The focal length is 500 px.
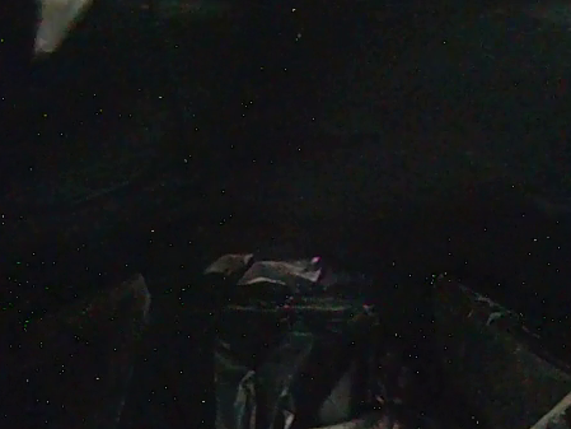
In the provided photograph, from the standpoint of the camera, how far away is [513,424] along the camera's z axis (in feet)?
0.30

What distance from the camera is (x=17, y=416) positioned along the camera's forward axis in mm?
79

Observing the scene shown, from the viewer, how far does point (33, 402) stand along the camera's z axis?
0.278 ft

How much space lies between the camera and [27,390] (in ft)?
0.27

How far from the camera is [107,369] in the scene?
0.383 feet

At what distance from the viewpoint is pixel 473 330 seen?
11.5cm
